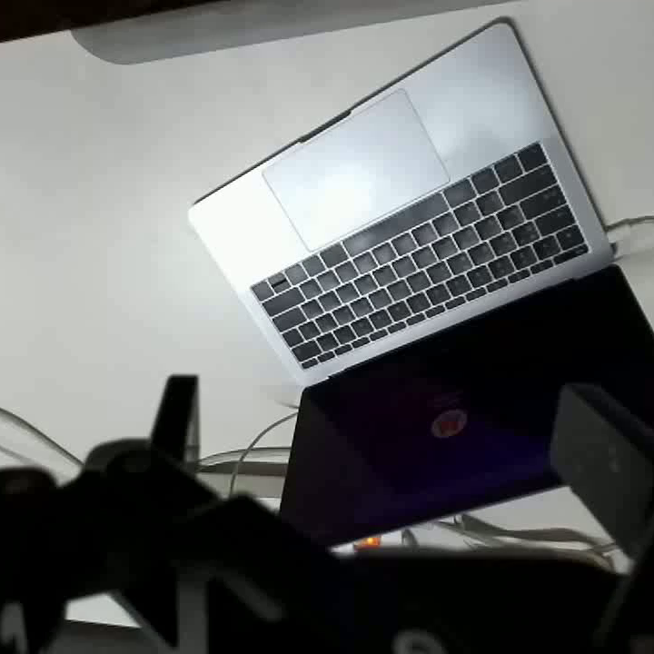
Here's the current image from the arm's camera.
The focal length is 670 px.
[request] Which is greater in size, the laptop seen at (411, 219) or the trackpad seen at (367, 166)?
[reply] The laptop
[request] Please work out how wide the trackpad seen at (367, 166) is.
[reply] 8.4 centimetres
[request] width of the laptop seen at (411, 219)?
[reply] 21.1 centimetres
